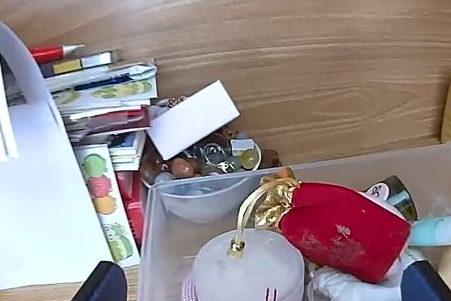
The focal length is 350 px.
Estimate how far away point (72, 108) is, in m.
0.204
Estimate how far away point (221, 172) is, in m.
0.282
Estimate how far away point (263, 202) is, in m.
0.210
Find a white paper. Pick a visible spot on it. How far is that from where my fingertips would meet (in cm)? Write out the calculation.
Where the fingertips would meet: at (264, 258), depth ~ 13.1 cm
White paper: at (208, 110), depth ~ 27.3 cm
Forward = object depth - fingertip depth = 27.3 - 13.1 = 14.2 cm
Right of the fingertips ~ -4.4 cm
Down from the fingertips ~ -7.9 cm
Total distance = sqrt(forward**2 + right**2 + down**2) = sqrt(14.2**2 + (-4.4)**2 + (-7.9)**2) = 16.8 cm
